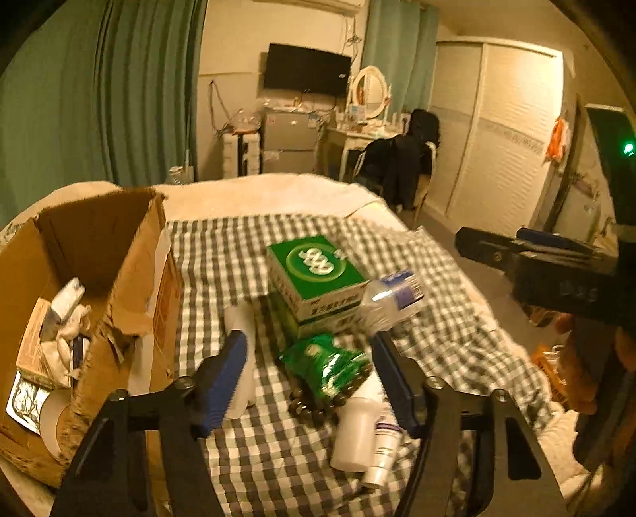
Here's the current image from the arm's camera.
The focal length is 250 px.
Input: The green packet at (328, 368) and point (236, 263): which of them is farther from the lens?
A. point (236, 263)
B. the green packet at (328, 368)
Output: A
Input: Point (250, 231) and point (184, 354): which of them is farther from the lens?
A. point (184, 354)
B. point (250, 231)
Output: B
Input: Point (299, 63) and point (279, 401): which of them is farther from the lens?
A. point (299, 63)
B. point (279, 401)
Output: A
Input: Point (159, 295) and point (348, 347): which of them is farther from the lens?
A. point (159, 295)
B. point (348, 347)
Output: B
